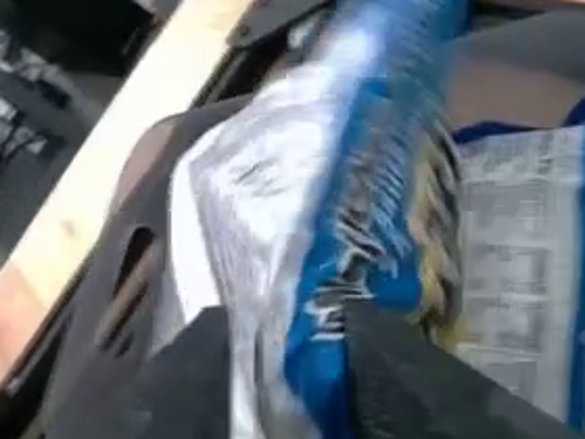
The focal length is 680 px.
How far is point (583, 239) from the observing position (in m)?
0.203

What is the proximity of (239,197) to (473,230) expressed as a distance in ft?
0.361

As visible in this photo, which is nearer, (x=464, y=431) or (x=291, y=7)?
(x=464, y=431)

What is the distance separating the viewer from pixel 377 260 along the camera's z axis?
11.3 cm

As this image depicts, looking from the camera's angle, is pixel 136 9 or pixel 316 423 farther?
pixel 136 9

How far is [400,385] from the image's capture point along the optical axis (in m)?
0.078

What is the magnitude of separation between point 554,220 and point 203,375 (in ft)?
0.513

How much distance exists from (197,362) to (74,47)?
228.1 cm

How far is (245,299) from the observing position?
10.7cm

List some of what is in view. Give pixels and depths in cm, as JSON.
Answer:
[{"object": "crinkled blue packet", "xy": [356, 241], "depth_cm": 11.2}]

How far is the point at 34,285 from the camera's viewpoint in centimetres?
44.0

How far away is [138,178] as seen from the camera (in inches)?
12.02

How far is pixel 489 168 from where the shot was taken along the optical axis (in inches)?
8.45

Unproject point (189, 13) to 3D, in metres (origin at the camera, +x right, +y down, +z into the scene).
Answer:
(-0.075, -0.147, 0.478)

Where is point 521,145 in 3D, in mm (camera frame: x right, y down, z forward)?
(68, -22, 212)

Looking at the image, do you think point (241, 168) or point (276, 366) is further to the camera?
point (241, 168)

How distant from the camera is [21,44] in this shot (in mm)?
2324
